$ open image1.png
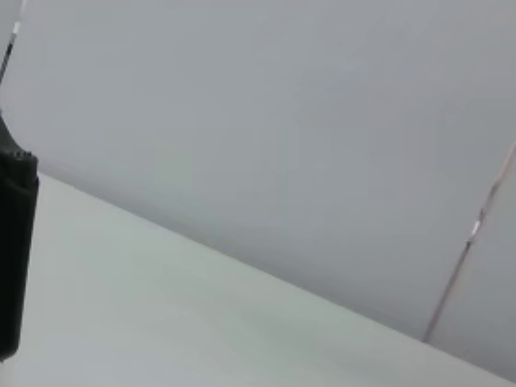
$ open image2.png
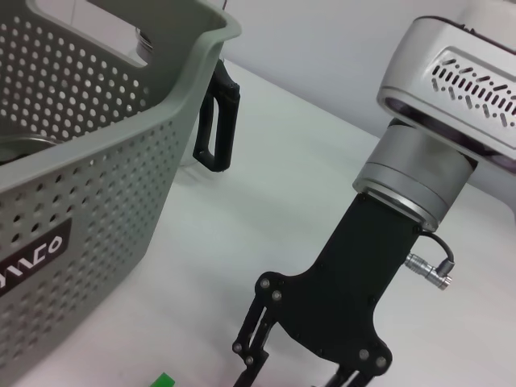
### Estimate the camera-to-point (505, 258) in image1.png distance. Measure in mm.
871 millimeters from the camera.

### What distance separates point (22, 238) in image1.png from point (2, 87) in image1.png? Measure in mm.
Close to 483 millimeters.

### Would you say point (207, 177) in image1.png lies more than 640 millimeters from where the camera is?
Yes

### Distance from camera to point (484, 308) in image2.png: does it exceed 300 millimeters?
Yes

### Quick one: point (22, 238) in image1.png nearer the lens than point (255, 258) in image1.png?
Yes

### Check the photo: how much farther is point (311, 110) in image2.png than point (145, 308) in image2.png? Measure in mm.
I'd say 500 millimeters.

